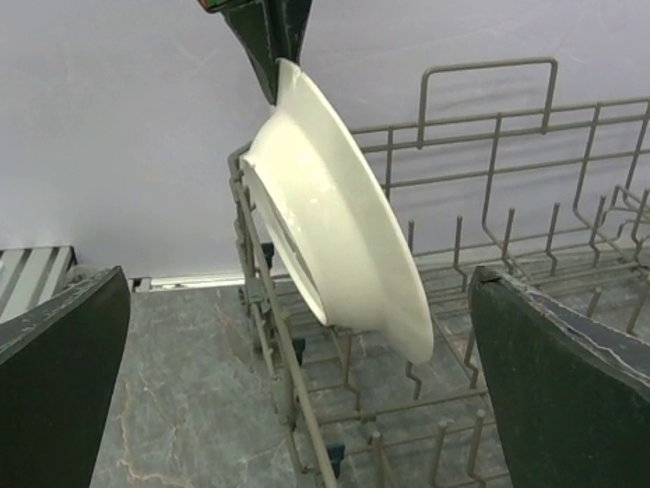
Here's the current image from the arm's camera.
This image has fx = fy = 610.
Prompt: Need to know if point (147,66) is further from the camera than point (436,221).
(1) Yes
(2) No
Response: (2)

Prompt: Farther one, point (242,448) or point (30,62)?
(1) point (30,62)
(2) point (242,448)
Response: (1)

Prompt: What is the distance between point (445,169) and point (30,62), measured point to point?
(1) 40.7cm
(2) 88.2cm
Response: (1)

